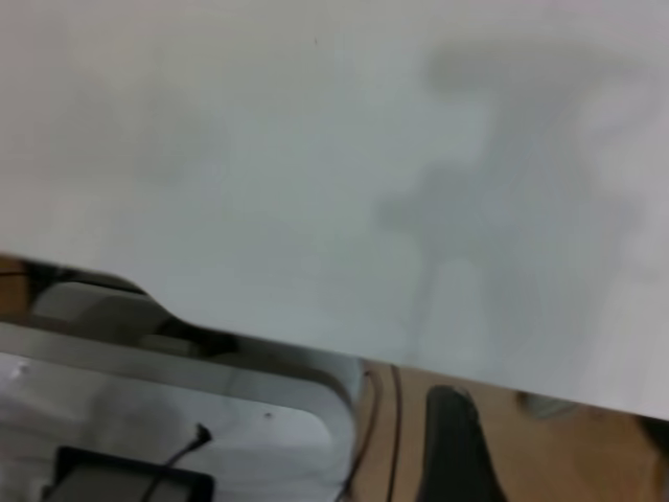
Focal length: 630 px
- What's the depth of pixel (x=106, y=19) in this frame? Give it in centimeters. Leave out the unit.
= 39.2
- For the log: distance between pixel (x=299, y=338) and pixel (x=467, y=186)? Give it in centimeters. Leave out the unit.
= 15.2
- Find the depth of pixel (x=151, y=80). Give it in centimeters. Leave out the unit.
= 40.0
- Looking at this photo, what's the depth of pixel (x=467, y=186)? Give it in centimeters. Leave out the unit.
= 40.1
- What's the z-distance of pixel (x=19, y=205) from the camera? Give it in centimeters. Leave out the unit.
= 43.0
- From this vantage point, how far off is pixel (x=222, y=257)? Give it in centimeters. Leave out the unit.
= 42.8
- please estimate depth for pixel (x=299, y=338)
Give it in centimeters. Leave out the unit.
= 43.8
